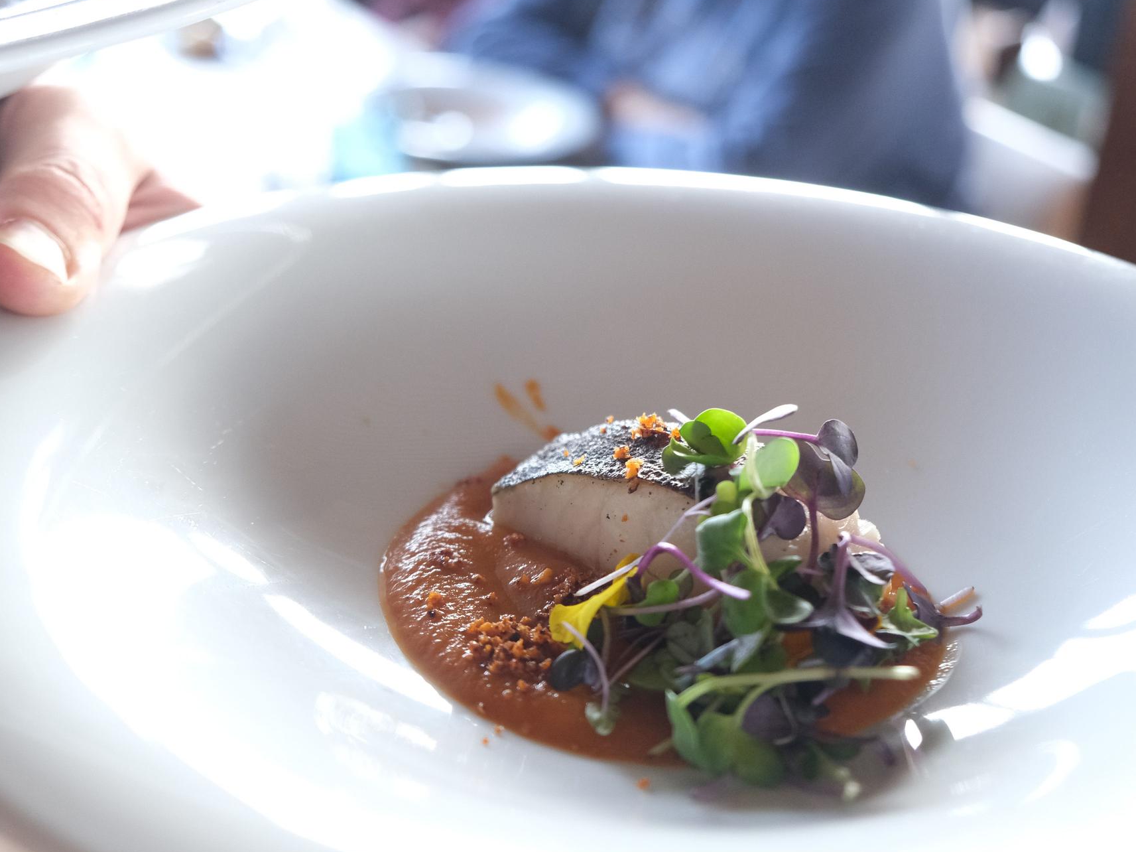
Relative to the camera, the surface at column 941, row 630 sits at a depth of 28 centimetres.
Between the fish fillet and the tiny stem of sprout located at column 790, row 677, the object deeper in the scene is the fish fillet.
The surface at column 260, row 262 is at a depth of 31 centimetres.
